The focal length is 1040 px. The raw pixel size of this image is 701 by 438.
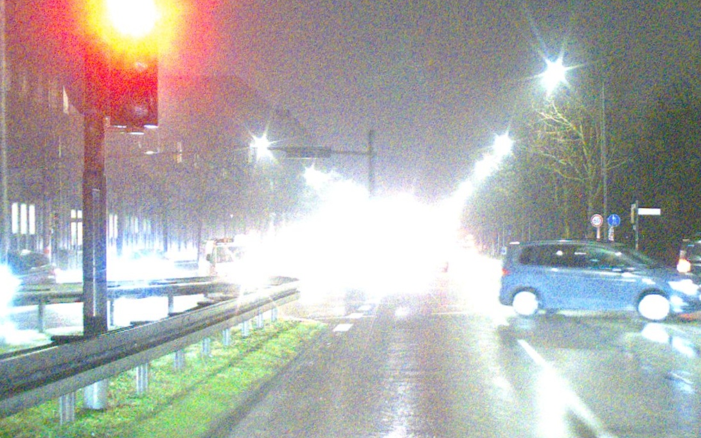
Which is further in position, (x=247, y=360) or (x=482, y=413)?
(x=247, y=360)

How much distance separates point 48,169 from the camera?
4672 cm

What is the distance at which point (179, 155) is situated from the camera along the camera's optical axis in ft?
151

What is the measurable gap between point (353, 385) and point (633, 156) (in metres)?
44.3

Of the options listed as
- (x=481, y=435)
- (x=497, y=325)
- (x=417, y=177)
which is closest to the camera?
(x=481, y=435)

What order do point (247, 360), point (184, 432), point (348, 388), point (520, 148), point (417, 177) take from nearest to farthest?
point (184, 432) < point (348, 388) < point (247, 360) < point (417, 177) < point (520, 148)

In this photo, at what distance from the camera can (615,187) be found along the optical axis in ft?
170

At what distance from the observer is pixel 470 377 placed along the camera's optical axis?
12306mm

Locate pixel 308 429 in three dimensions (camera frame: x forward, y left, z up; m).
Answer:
(9.06, 0.36, -1.74)

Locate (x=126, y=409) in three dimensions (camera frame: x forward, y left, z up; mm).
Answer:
(8763, 1837, -1499)

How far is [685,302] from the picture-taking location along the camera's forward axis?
20646 millimetres

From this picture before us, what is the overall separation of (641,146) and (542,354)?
39.4 meters

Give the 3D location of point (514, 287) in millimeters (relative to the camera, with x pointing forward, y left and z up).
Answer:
(22114, -3532, -1400)

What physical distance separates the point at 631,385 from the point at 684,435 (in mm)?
2940

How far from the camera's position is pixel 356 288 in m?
42.3

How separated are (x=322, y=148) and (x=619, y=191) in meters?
16.0

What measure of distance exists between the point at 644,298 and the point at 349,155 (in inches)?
1034

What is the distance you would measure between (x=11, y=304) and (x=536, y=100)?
4692 centimetres

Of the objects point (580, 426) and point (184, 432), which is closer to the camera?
point (184, 432)

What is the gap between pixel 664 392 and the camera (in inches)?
432

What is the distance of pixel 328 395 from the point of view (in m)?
11.0

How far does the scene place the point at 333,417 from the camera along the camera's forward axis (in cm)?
975

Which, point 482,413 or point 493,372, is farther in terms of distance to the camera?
point 493,372
